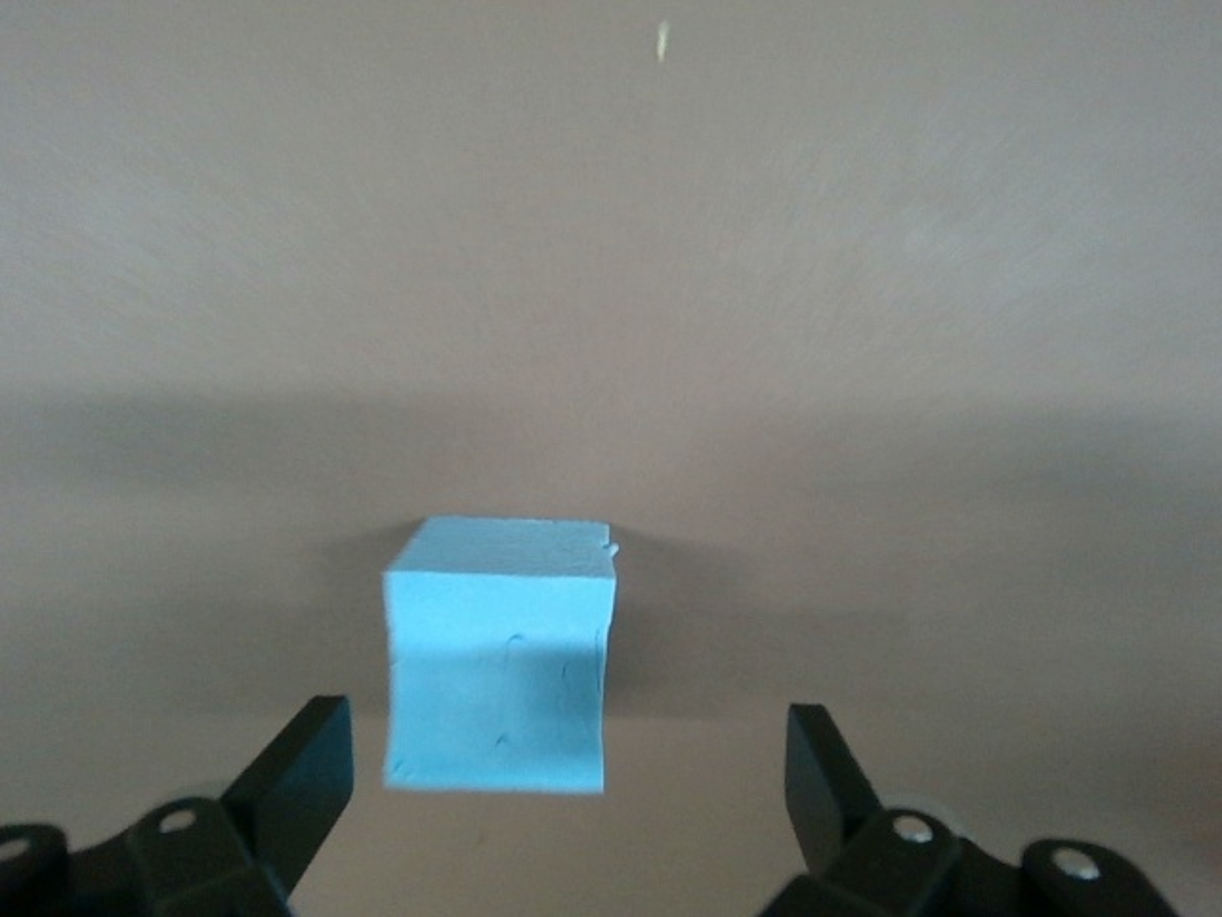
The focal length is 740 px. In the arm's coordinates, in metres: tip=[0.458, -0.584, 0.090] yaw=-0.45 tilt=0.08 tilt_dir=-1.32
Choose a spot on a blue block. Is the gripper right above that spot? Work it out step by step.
Blue block: pixel (501, 656)
Spot straight below the gripper: (572, 685)
Gap right in the image: about -0.018 m
Gap up in the image: about 0.009 m
Image right, in the arm's axes = (cos(yaw), sin(yaw)) = (cos(-0.45), sin(-0.45)) = (0.900, -0.435)
Image up, in the arm's axes = (-sin(yaw), cos(yaw)) = (0.435, 0.900)
Move = gap right * image right + gap up * image up = -0.018 * (0.900, -0.435) + 0.009 * (0.435, 0.900) = (-0.012, 0.016) m
New position = tip + move = (0.458, -0.584) + (-0.012, 0.016) = (0.446, -0.568) m
Distance to move = sqrt((-0.012)^2 + 0.016^2) = 0.02000 m
Lined up (within 0.02 m)? 0.02000 >= 0.02, so no
